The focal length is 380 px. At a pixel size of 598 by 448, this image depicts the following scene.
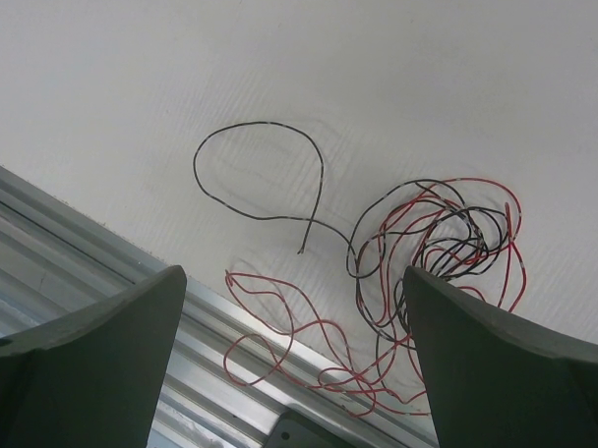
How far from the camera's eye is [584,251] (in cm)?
24.8

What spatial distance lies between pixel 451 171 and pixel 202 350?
22.7cm

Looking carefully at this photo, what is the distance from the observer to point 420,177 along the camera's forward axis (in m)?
0.261

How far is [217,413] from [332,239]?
16.6 cm

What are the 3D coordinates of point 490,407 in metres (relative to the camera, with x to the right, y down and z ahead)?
(0.043, 0.041, 0.084)

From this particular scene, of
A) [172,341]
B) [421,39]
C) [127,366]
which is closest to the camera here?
[127,366]

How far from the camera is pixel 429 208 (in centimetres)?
26.1

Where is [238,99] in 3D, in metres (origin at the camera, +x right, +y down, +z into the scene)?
(-0.044, -0.089, 0.278)

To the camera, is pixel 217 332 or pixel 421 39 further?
pixel 217 332

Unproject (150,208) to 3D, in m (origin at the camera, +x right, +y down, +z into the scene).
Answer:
(-0.114, -0.012, 0.294)

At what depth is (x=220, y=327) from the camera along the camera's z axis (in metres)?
0.295

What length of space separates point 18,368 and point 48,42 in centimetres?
32.5

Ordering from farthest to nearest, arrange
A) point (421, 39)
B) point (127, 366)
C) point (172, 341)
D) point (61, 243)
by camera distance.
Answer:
point (61, 243) → point (421, 39) → point (172, 341) → point (127, 366)

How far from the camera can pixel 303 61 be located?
26.9 cm

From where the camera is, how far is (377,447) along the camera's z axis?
0.921ft

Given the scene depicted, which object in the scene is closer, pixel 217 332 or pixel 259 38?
pixel 259 38

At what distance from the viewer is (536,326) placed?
0.089 metres

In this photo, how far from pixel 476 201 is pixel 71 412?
0.250 meters

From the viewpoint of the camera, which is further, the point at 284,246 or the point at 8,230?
the point at 8,230

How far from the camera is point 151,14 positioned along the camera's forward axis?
0.284 metres

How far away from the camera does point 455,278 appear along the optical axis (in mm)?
261

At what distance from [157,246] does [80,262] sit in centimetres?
7.2

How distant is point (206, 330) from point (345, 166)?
165mm
